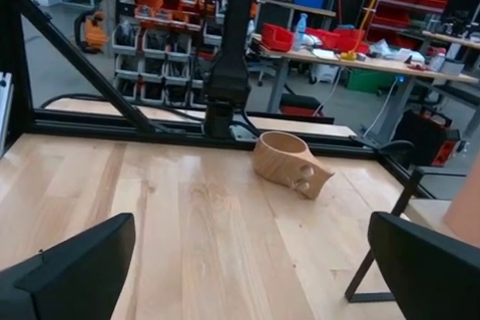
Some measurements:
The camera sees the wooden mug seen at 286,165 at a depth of 53.8 centimetres.
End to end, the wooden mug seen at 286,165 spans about 13.0 centimetres.
